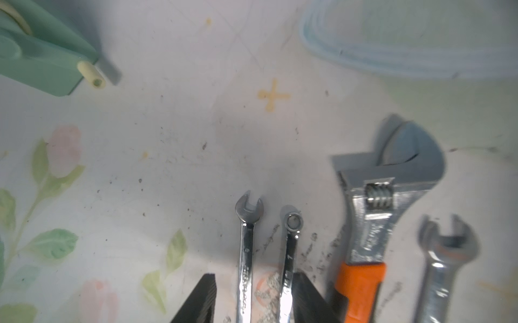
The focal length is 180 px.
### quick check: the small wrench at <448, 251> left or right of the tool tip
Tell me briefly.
Hmm, right.

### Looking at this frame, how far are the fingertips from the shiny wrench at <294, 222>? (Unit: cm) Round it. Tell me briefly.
About 5 centimetres.

